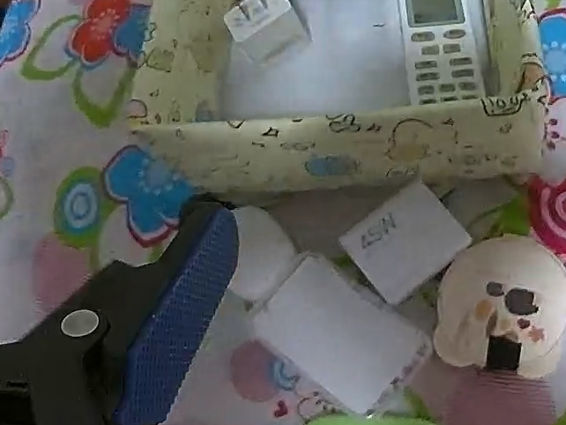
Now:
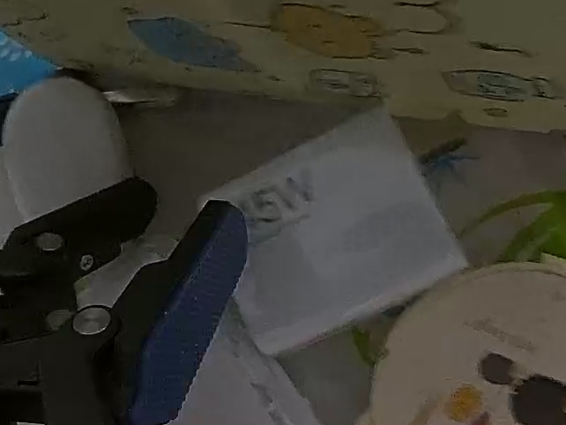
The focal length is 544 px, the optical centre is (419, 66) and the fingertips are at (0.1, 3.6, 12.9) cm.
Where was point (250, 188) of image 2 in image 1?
[364, 228]
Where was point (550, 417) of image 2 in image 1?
[526, 308]
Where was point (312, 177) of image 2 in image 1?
[393, 216]
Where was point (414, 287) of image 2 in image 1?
[447, 260]
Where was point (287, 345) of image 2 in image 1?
[399, 294]
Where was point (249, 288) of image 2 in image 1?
[373, 275]
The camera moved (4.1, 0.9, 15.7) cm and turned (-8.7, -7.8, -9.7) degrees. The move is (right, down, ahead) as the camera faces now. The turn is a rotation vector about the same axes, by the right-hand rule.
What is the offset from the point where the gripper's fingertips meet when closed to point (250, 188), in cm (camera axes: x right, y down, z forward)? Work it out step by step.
Match in image 1: (364, 228)
Lens distortion: small
With the camera's turn undone = (364, 228) rotated by (8.7, 7.8, 9.7) degrees = (420, 136)
Shift in x = 420 - 250 = 170 px
Pixels from centre = 420 - 419 = 1 px
Depth = (focal length · move right - pixels from centre · move ahead) / shift = (544 · 4.1 - 1 · 15.7) / 170 = (2230.4 - 15.7) / 170 = 2214.7 / 170 = 13.0 cm
Right of the camera ≈ -4.2 cm
Down from the camera ≈ 3.1 cm
Offset = (right, down, depth) - fingertips = (-4.2, 3.1, 13.0) - (0.1, 3.6, 12.9) = (-4.3, -0.5, 0.1) cm
Between the fingers? maybe
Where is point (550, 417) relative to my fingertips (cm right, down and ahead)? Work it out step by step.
Match in image 1: (526, 308)
Lens distortion: too large to triangulate
Depth ≈ 11.4 cm
Right of the camera ≈ 3.3 cm
Down from the camera ≈ 8.9 cm
Offset = (right, down, depth) - fingertips = (3.3, 8.9, 11.4) - (0.1, 3.6, 12.9) = (3.2, 5.3, -1.5) cm
Between the fingers? no
